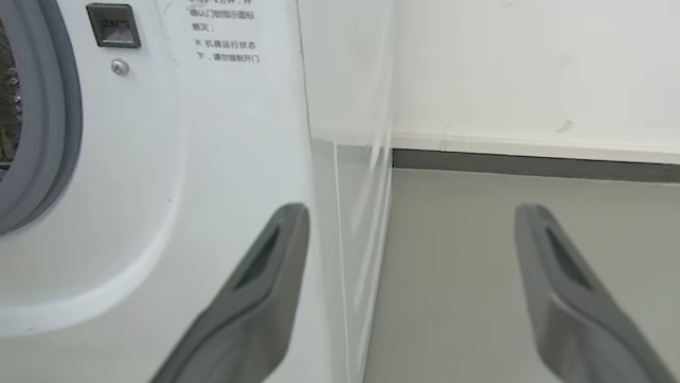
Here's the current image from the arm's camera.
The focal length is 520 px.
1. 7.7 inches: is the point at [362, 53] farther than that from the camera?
yep
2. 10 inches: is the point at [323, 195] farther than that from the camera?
yep
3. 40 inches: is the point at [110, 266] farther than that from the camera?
nope
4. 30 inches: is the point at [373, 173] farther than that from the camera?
nope
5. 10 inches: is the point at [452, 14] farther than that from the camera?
yep
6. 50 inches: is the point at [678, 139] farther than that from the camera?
nope
